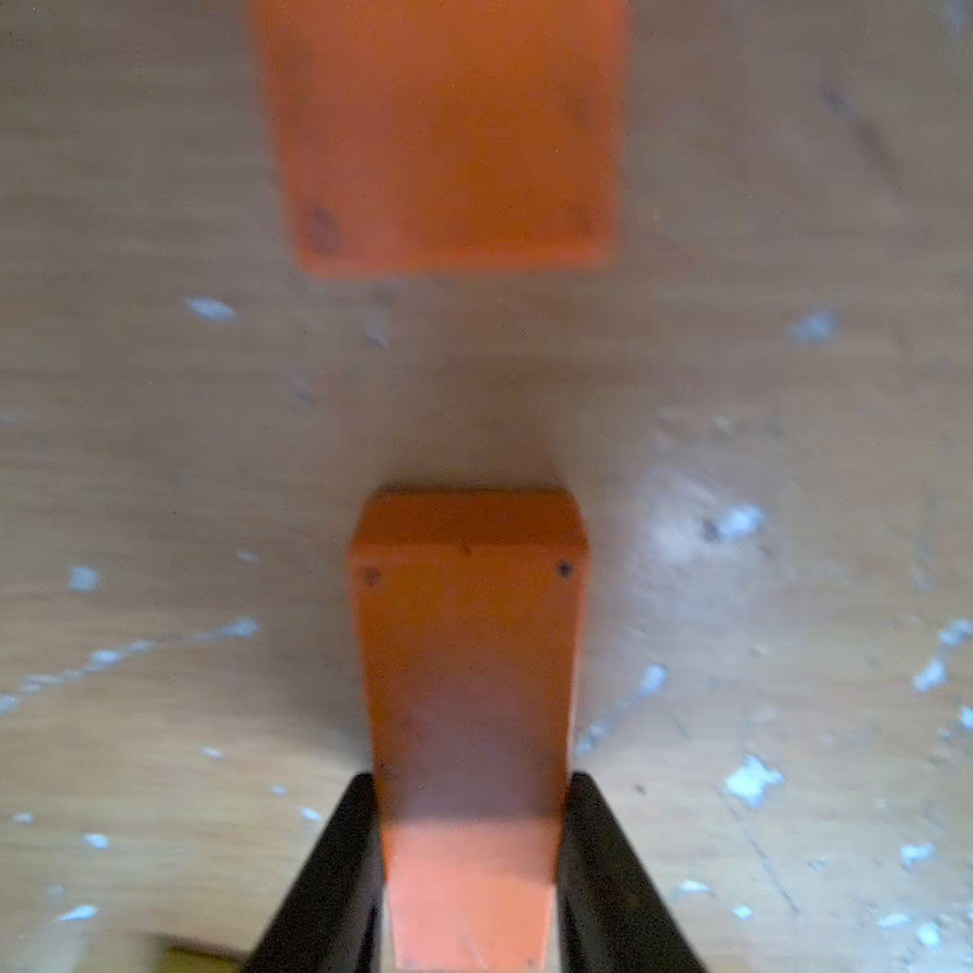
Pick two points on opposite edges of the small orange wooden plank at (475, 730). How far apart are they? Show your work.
Actual size: about 2.9 cm
Edges: (370, 730), (570, 730)
Size in the image = 570 - 370 = 200 px
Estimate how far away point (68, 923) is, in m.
0.129
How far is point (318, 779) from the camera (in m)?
0.103
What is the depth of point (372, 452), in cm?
7.2
